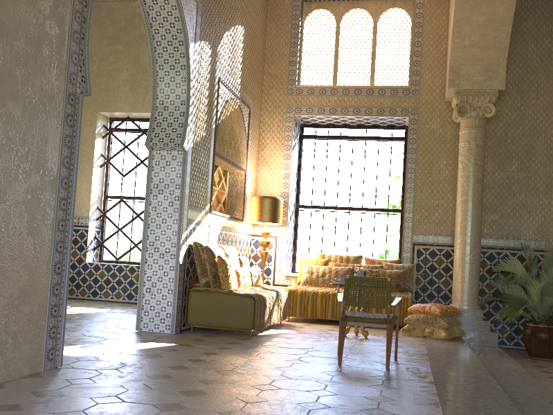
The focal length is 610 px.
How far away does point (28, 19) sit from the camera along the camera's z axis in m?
6.19

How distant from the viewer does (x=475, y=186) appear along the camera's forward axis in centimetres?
1341

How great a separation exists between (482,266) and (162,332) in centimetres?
773

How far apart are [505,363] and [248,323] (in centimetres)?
448

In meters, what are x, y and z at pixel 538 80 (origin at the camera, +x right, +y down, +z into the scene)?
(6.09, -2.95, 14.22)

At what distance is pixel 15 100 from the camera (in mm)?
6042

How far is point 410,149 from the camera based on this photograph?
1468 centimetres

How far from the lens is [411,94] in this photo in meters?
14.8

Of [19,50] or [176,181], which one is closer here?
[19,50]

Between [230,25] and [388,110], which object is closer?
[230,25]

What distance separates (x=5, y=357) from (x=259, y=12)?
36.5 feet

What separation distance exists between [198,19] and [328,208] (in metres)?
6.61

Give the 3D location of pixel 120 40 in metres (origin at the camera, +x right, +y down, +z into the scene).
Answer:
(-4.15, -4.42, 16.57)

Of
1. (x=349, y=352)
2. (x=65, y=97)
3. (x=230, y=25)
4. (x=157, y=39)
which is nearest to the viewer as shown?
(x=65, y=97)

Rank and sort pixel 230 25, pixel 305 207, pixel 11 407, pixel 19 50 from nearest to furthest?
pixel 11 407 < pixel 19 50 < pixel 230 25 < pixel 305 207

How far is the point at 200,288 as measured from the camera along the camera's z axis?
34.9 ft

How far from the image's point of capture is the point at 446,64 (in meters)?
14.6

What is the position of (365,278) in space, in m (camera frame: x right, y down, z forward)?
(1.21, 0.97, 8.28)

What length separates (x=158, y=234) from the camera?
34.4 feet

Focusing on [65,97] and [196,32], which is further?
[196,32]

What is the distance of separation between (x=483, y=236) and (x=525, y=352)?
2.75 meters

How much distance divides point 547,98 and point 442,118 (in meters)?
2.41

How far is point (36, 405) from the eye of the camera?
5214 mm
